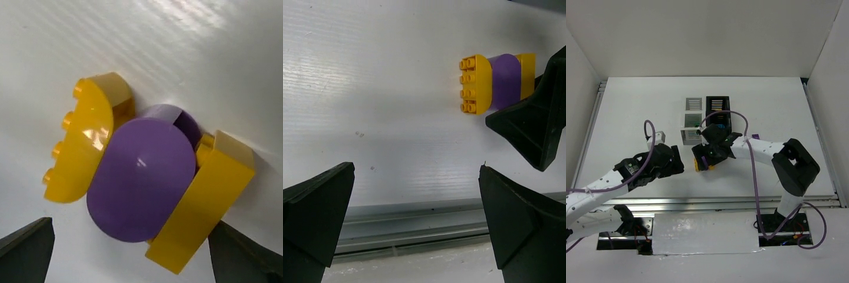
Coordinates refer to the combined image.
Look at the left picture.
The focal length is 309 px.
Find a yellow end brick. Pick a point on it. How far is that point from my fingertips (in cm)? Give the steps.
Where the fingertips would meet: pixel (129, 225), depth ≈ 14.9 cm
Yellow end brick: pixel (201, 204), depth ≈ 12.8 cm
Forward = object depth - fingertip depth = 12.8 - 14.9 = -2.1 cm
Right of the fingertips ≈ 3.1 cm
Down from the fingertips ≈ -1.2 cm
Total distance = √(forward² + right² + down²) = √((-2.1)² + 3.1² + (-1.2)²) = 3.9 cm
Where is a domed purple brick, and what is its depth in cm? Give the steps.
Pixel: (138, 183)
Edges: (113, 236), (177, 107)
Size in the image = √((177 - 113)² + (236 - 107)²) = 144 px
True size ≈ 6.7 cm
Distance from the camera = focal length · true size / size in the image = 309 · 6.7 / 144 = 14.4 cm
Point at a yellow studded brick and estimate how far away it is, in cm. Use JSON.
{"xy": [81, 137], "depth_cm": 13.0}
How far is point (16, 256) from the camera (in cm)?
10.7
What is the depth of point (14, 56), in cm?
15.8
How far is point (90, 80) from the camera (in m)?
0.123
